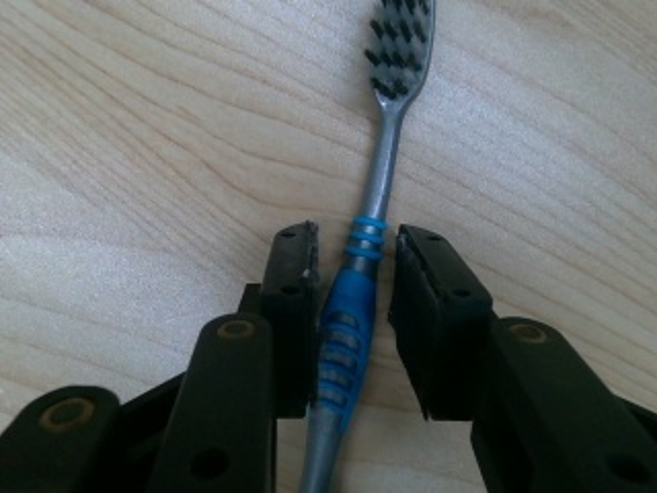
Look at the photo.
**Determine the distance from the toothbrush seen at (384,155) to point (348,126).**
0.4 inches.

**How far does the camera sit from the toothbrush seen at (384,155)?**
4.1 inches.

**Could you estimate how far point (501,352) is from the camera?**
2.6 inches.

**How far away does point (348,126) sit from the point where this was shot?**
4.2 inches.

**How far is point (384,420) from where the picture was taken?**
4.6 inches.

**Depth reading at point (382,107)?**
4.1 inches.

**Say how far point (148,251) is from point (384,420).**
2.9 inches.

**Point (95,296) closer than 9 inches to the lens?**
Yes.

